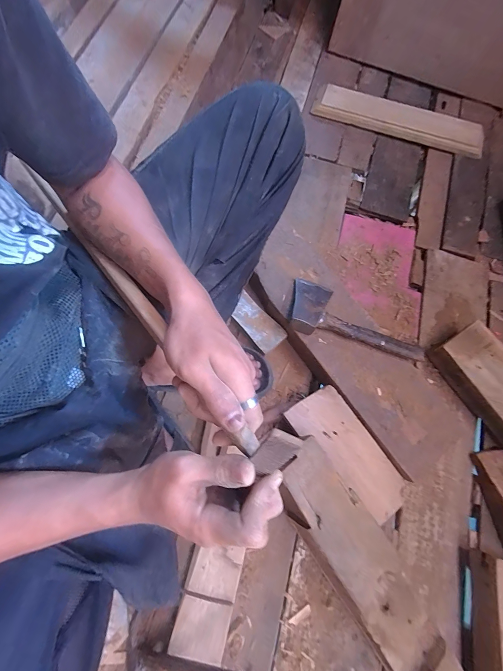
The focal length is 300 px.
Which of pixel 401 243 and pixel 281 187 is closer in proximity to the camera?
pixel 281 187

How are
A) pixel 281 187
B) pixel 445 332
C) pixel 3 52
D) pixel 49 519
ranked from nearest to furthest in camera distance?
pixel 3 52, pixel 49 519, pixel 281 187, pixel 445 332

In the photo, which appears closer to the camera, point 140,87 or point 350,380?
point 350,380

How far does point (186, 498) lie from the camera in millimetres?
236

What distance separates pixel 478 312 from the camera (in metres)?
0.671

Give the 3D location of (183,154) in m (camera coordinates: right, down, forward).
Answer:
(-0.085, -0.225, 0.368)

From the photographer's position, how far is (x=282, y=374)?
626 millimetres

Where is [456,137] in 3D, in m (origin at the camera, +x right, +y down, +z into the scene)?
(0.541, -0.522, 0.780)

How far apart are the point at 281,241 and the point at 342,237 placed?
0.651 feet

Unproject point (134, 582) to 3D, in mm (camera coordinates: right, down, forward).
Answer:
(-135, 285, 341)

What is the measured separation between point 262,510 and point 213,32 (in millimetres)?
1070

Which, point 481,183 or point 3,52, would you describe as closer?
point 3,52

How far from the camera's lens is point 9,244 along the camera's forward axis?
9.32 inches

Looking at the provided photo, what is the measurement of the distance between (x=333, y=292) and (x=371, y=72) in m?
0.781

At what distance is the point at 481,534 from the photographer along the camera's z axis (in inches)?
22.13

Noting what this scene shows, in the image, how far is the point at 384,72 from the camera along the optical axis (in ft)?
2.893

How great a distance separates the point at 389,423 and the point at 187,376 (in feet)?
1.418

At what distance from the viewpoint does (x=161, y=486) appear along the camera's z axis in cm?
24.4

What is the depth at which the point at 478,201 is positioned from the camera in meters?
0.731

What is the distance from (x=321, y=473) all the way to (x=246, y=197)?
40.6 centimetres

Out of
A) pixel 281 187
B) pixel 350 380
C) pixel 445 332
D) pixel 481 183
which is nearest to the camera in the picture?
pixel 281 187

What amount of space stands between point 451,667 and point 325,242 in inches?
31.23

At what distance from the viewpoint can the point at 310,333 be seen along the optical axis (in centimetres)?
57.2
